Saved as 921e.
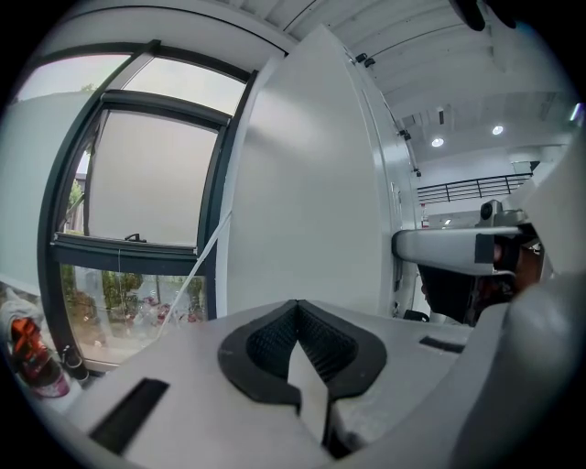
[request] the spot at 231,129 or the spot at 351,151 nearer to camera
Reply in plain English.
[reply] In the depth comparison of the spot at 231,129 and the spot at 351,151, the closer one is the spot at 351,151.
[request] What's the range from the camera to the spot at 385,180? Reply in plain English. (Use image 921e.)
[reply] From the lens, the spot at 385,180 is about 11.9 cm away.
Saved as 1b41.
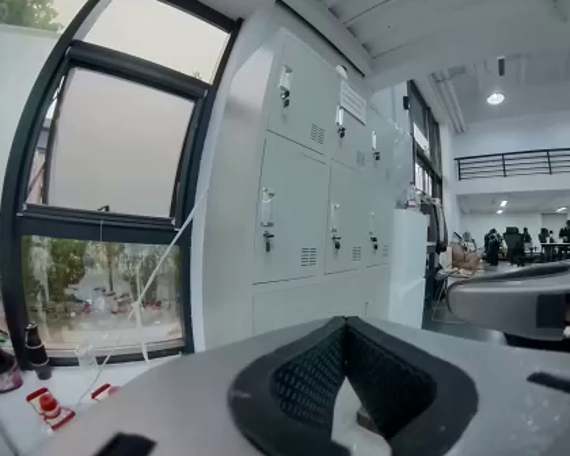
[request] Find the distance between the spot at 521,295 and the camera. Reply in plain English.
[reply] In this image, the depth of the spot at 521,295 is roughly 5.8 cm.
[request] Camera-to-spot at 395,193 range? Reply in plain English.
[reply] The photo places the spot at 395,193 at a depth of 111.3 cm.
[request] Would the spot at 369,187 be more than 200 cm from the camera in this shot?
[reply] nope
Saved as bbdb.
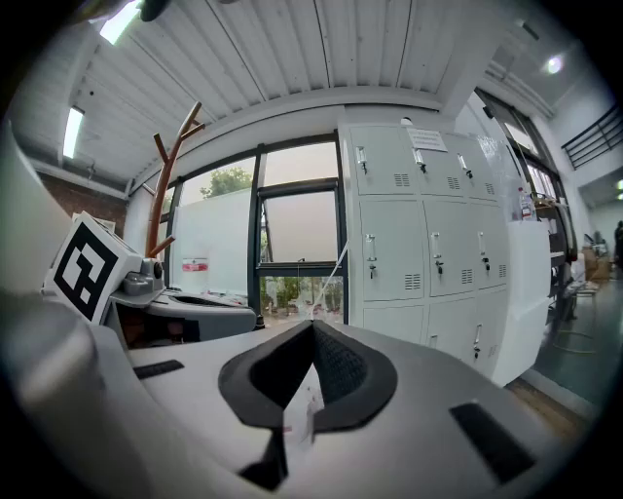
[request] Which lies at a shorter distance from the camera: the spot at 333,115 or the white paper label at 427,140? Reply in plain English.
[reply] Of the spot at 333,115 and the white paper label at 427,140, the lower depth value goes to the white paper label at 427,140.
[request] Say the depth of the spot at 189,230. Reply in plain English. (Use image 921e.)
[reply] The spot at 189,230 appears at a camera distance of 62.0 cm.
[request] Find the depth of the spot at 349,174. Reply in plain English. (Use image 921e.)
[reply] The spot at 349,174 has a depth from the camera of 12.1 cm.
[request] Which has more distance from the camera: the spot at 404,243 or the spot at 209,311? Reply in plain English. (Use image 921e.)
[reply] Of the spot at 209,311 and the spot at 404,243, the one farther from the camera is the spot at 209,311.
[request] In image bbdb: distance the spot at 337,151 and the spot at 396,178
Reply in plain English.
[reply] Between the spot at 337,151 and the spot at 396,178, the distance is 106.2 cm.
